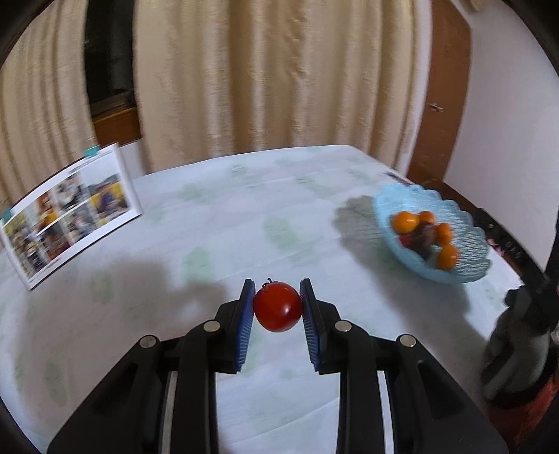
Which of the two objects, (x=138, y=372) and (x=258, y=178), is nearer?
(x=138, y=372)

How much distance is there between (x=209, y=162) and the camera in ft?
1.42

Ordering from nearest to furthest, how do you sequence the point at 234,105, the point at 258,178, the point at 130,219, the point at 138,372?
the point at 138,372 < the point at 130,219 < the point at 258,178 < the point at 234,105

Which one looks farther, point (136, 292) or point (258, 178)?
point (258, 178)

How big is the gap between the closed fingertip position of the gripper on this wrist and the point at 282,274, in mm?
125

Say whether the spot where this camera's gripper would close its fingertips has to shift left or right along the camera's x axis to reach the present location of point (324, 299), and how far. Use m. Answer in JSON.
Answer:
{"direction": "right", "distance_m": 0.053}

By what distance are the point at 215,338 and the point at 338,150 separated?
23.67 inches

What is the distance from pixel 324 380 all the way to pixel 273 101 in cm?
77.0

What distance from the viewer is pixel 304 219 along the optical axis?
33.3cm

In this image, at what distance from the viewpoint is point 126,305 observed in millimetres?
203

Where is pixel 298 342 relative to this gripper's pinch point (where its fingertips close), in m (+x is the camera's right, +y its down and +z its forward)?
(0.021, 0.075, 0.060)

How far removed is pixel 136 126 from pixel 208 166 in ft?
1.25

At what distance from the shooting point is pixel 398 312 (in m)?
0.21

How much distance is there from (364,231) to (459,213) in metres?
0.20

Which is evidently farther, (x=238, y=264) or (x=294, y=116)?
(x=294, y=116)

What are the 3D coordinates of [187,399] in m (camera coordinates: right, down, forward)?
(-0.024, 0.045, 0.041)

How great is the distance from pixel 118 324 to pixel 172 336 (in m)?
0.07

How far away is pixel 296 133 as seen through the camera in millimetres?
687

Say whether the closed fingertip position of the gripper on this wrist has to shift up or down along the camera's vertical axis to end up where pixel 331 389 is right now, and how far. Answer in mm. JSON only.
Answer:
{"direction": "down", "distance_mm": 109}

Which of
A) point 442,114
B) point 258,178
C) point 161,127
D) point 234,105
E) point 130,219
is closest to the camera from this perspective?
point 130,219

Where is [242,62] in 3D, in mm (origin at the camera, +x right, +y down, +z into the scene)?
(-104, -499, 489)

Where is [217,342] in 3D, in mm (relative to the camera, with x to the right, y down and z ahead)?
(-22, 41, 69)

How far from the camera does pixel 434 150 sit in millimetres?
1449

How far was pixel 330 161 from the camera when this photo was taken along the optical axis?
1.678 ft

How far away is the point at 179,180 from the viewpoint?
406 mm

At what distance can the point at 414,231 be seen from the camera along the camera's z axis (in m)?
0.28

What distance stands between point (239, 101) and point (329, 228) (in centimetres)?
53.4
